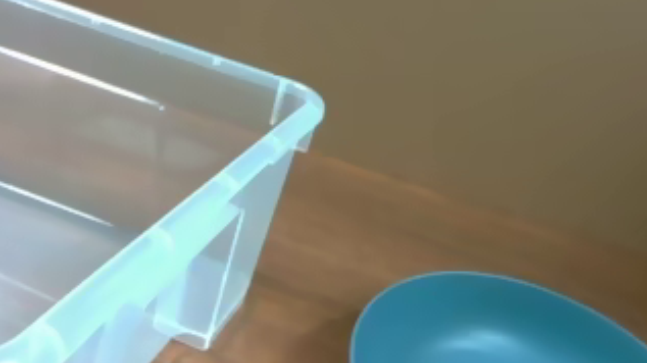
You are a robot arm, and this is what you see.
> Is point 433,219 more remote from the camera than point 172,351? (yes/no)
yes
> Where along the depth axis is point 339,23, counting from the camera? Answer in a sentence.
It's about 58.2 centimetres away.
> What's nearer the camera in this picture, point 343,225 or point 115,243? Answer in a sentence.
Point 115,243 is closest.
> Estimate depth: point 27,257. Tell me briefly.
Maybe 40.2 centimetres.
